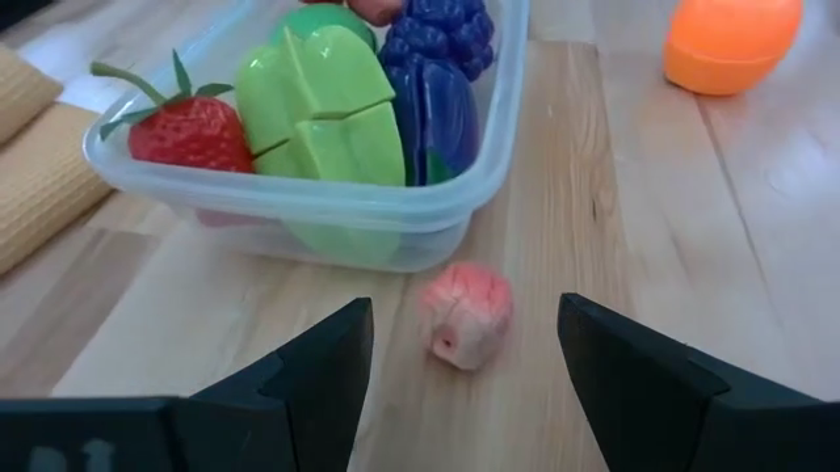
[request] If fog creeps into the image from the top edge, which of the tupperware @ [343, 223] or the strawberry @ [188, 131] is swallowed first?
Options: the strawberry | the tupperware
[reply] the strawberry
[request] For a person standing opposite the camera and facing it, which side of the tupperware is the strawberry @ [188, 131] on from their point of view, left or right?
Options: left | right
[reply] right
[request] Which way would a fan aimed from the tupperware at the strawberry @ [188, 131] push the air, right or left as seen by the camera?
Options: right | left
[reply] left
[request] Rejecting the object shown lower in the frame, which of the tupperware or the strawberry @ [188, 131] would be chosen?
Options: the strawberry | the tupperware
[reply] the strawberry
